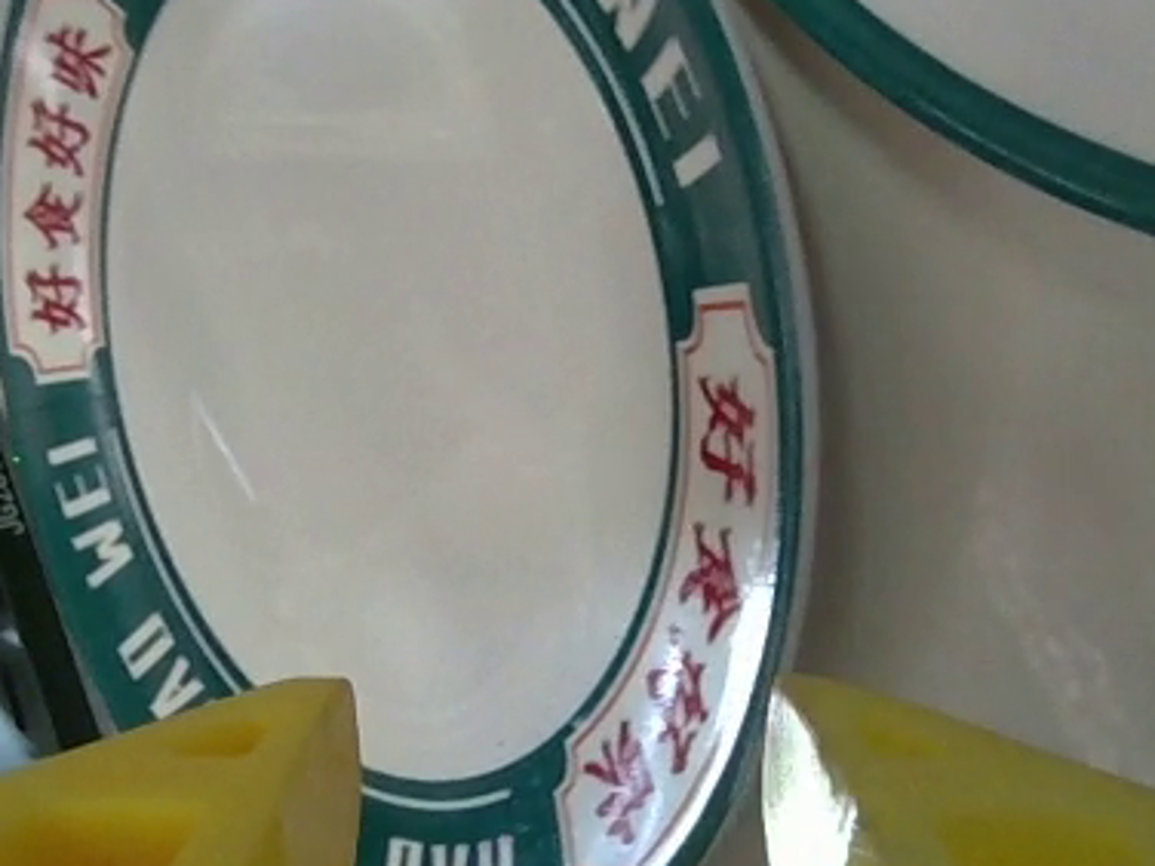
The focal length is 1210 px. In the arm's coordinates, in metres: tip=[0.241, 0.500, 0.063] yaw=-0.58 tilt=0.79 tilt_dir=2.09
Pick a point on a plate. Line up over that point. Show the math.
Plate: pixel (407, 342)
Spot straight below the gripper: (797, 611)
Gap right in the image ≈ -0.073 m
Gap up in the image ≈ 0.017 m
Image right, in the arm's axes = (cos(yaw), sin(yaw)) = (cos(-0.58), sin(-0.58)) = (0.836, -0.548)
Image up, in the arm's axes = (-sin(yaw), cos(yaw)) = (0.548, 0.836)
Move = gap right * image right + gap up * image up = -0.073 * (0.836, -0.548) + 0.017 * (0.548, 0.836) = (-0.052, 0.054) m
Goal = tip + move = (0.241, 0.500) + (-0.052, 0.054) = (0.189, 0.554) m
Distance to move = sqrt((-0.052)^2 + 0.054^2) = 0.075 m
Lined up before moving (within 0.02 m)? 0.075 >= 0.02, so no
